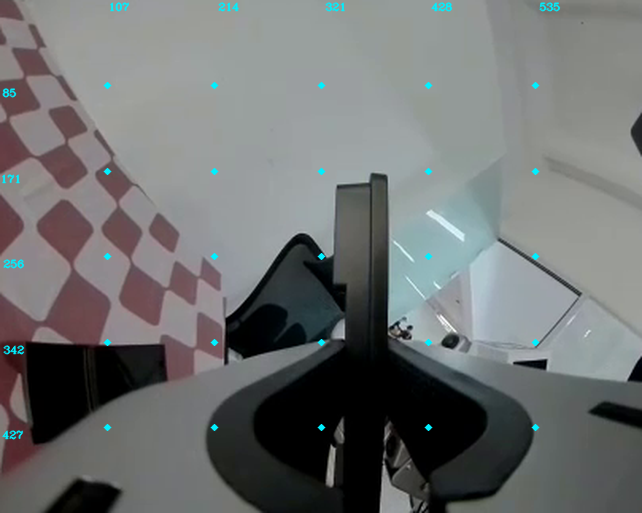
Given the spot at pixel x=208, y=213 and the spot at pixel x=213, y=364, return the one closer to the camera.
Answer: The spot at pixel x=213, y=364.
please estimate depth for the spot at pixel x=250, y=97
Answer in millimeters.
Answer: ~841 millimetres.
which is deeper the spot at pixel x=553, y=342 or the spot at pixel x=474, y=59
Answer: The spot at pixel x=553, y=342.
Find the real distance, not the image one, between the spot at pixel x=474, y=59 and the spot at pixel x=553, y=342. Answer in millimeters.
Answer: ~1941 millimetres.
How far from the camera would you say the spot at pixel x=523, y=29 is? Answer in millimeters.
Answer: ~926 millimetres.
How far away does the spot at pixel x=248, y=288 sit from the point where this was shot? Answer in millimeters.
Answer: ~1369 millimetres.
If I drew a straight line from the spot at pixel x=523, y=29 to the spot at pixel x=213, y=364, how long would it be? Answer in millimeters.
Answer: ~2558 millimetres.
